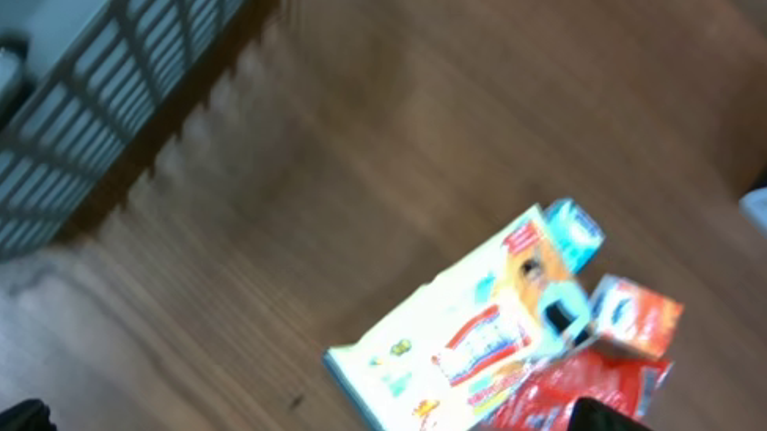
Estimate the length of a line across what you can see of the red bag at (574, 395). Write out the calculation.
Physical span ≈ 18.3 cm
Edges: (486, 424), (672, 365)
Apparent span = sqrt((672 - 486)^2 + (424 - 365)^2) = 195 px
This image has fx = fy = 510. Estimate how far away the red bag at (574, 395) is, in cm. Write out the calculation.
Depth = focal length * physical span / apparent span = 510 * 18.3 / 195 = 47.9 cm
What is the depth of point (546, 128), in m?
0.48
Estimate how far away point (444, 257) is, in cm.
46.2
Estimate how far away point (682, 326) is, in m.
0.49
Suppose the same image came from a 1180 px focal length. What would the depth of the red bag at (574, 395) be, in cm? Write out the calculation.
Depth = focal length * physical span / apparent span = 1180 * 18.3 / 195 = 110.7 cm
